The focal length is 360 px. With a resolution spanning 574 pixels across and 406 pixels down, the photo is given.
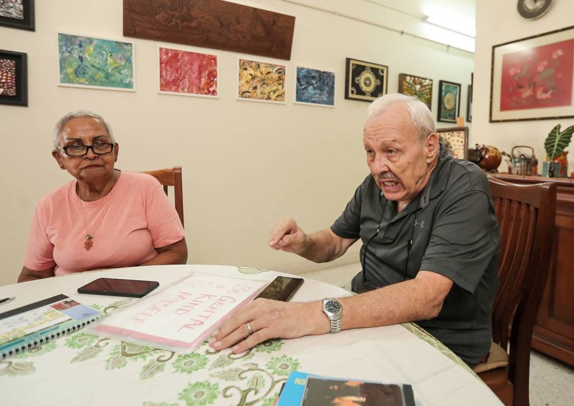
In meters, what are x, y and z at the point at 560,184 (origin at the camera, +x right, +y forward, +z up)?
(1.43, 1.86, 0.10)

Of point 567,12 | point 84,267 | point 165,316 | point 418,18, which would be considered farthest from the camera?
point 418,18

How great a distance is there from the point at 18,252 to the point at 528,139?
3472mm

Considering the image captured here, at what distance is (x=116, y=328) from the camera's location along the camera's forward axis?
78 cm

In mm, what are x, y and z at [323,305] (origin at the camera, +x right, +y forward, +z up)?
(81, 795, -228)

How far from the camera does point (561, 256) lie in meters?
1.90

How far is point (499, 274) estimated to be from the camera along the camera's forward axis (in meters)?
1.20

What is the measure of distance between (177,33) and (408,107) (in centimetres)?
213

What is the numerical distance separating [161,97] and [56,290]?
75.4 inches

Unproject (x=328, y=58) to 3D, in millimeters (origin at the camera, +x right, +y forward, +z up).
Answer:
(383, 3320, 1343)

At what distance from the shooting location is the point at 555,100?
7.46ft

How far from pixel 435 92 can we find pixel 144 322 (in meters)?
4.18

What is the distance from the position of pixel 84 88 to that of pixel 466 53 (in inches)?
166

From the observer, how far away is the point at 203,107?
277cm

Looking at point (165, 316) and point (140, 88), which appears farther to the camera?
point (140, 88)

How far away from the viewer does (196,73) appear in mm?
2709

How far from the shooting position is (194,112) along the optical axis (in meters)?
2.74

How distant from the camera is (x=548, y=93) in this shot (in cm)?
231

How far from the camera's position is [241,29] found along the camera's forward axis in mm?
2805

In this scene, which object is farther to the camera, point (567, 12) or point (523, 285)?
point (567, 12)

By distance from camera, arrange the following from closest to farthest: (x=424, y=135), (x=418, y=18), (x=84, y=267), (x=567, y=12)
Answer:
(x=424, y=135) < (x=84, y=267) < (x=567, y=12) < (x=418, y=18)

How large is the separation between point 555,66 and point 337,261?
2.33 meters

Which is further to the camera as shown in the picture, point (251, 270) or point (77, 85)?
point (77, 85)
